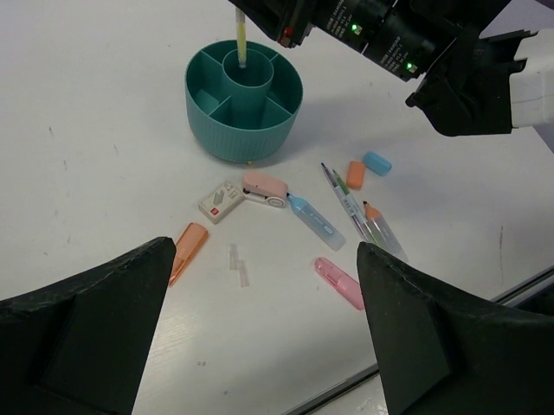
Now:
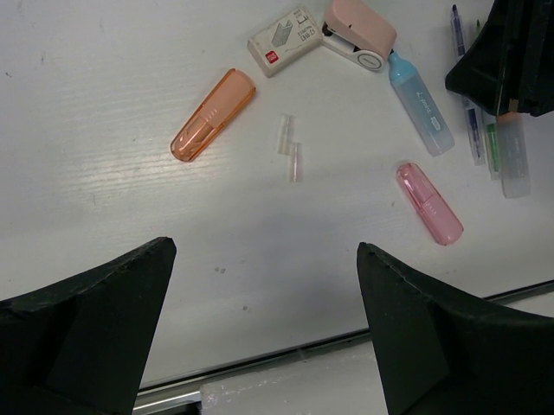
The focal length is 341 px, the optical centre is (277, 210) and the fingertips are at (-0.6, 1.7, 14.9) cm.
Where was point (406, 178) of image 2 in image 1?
[320, 268]
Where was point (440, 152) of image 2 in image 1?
[338, 247]
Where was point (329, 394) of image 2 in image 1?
out of view
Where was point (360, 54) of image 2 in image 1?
[269, 200]
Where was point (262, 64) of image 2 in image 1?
[209, 216]
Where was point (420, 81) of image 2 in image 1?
[310, 207]
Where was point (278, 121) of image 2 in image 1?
[226, 249]
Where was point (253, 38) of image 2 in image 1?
[201, 203]
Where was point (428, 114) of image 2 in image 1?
[322, 225]
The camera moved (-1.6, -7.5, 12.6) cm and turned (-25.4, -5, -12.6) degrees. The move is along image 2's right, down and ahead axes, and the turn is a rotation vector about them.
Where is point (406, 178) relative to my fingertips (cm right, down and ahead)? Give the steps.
In image 1: (320, 268)
Lens distortion: small
Corrected for the turn = (320, 268) rotated by (25.4, 5, 12.6) degrees = (355, 127)
Shift in x = 355 - 406 = -51 px
Pixels from centre = 355 - 277 = 78 px
Depth = (focal length * move right - pixels from centre * move ahead) / shift = (341 * (-1.6) - 78 * 12.6) / (-51) = (-545.6 - 982.8) / (-51) = -1528.4 / (-51) = 30.0 cm
Right of the camera = (x - centre x) * depth / focal length = (406 - 277) * 30.0 / 341 = 11.3 cm
Down from the camera = (y - centre y) * depth / focal length = (178 - 210) * 30.0 / 341 = -2.8 cm
Offset = (right, down, depth) - fingertips = (11.3, -2.8, 30.0) - (-0.6, 1.7, 14.9) = (11.9, -4.5, 15.1) cm
If I closed now, would that point be between the fingertips? no
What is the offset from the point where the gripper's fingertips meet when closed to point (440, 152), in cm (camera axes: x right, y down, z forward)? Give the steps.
In image 1: (338, 247)
Lens distortion: small
Corrected for the turn = (338, 247) rotated by (25.4, 5, 12.6) degrees = (380, 109)
Shift in x = 380 - 440 = -60 px
Pixels from centre = 380 - 277 = 103 px
Depth = (focal length * move right - pixels from centre * move ahead) / shift = (341 * (-1.6) - 103 * 12.6) / (-60) = (-545.6 - 1297.8) / (-60) = -1843.4 / (-60) = 30.7 cm
Right of the camera ~ 14.9 cm
Down from the camera ~ -5.3 cm
Offset = (right, down, depth) - fingertips = (14.9, -5.3, 30.7) - (-0.6, 1.7, 14.9) = (15.5, -7.0, 15.8) cm
If I closed now, would that point be between the fingertips? no
